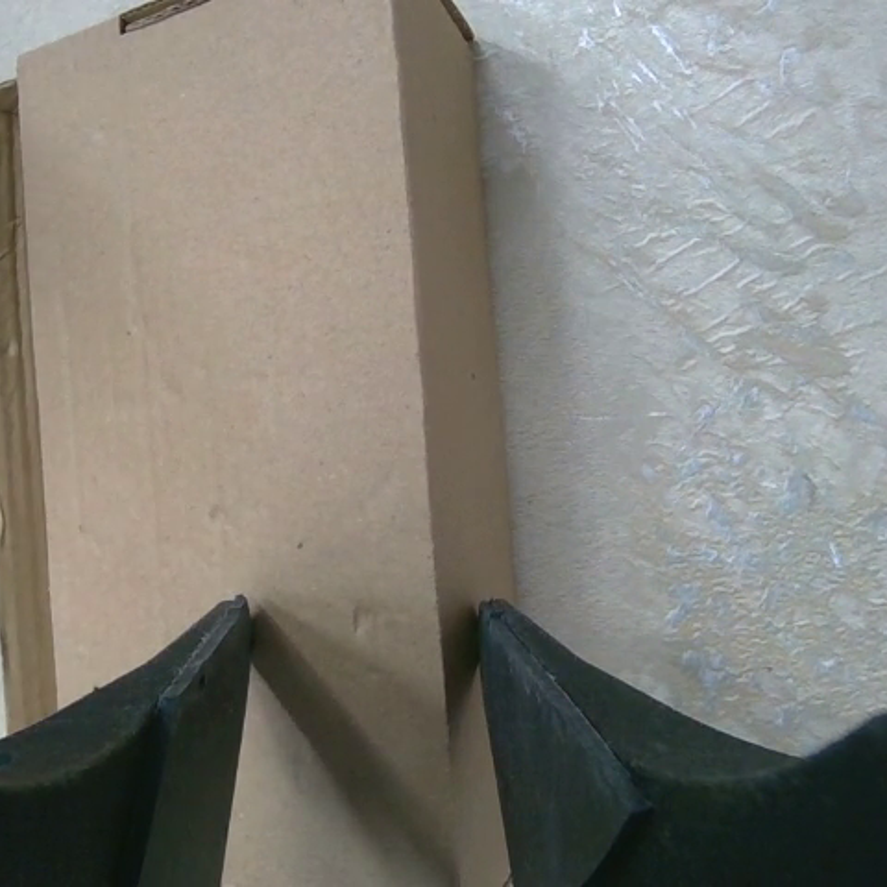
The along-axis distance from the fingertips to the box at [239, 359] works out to 3 cm.
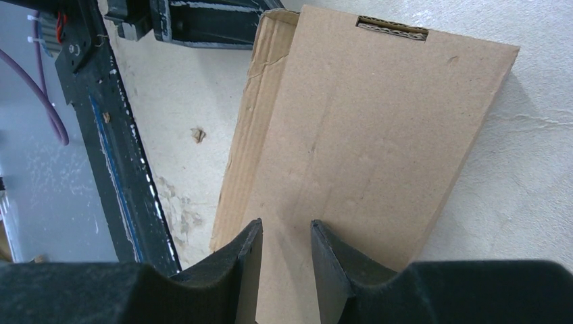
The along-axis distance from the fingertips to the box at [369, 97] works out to 2 cm.
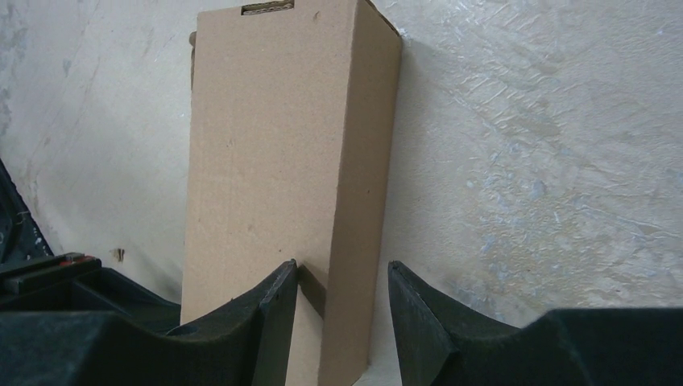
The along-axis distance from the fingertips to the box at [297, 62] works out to 6 cm.
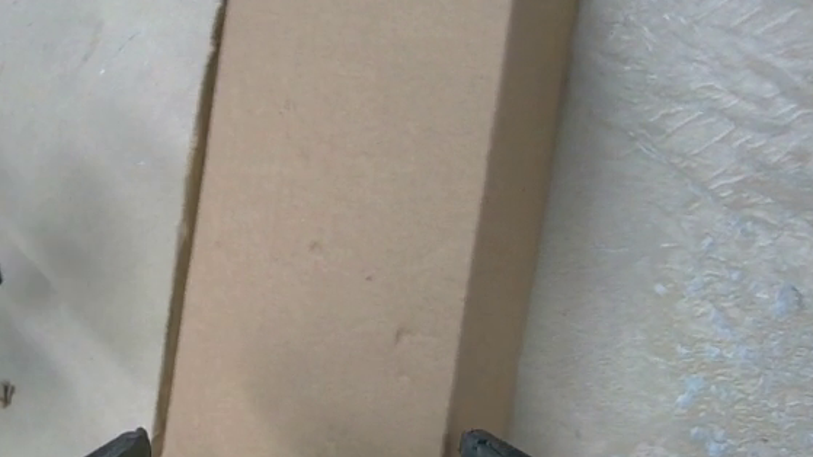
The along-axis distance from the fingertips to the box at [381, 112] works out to 7 cm.
